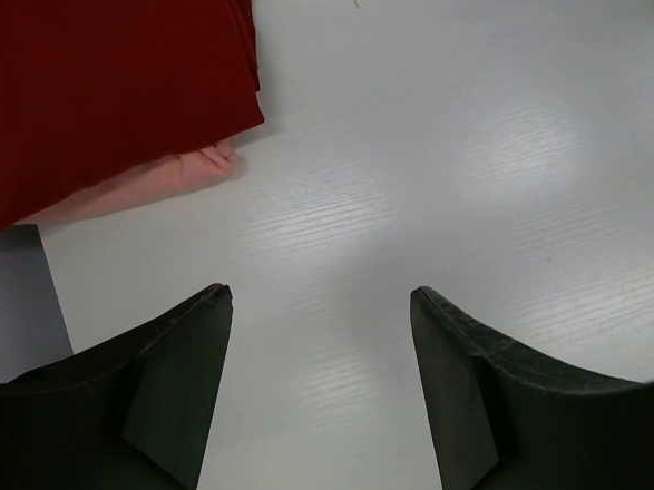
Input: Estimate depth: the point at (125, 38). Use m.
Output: 0.263 meters
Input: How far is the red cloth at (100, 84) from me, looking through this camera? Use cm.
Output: 26.4 centimeters
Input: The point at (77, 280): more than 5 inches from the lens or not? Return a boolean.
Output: true
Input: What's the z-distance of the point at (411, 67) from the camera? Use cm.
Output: 30.9 centimeters
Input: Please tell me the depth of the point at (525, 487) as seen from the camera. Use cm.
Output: 6.5 centimeters
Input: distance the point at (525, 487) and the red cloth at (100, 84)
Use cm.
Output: 29.2 centimeters
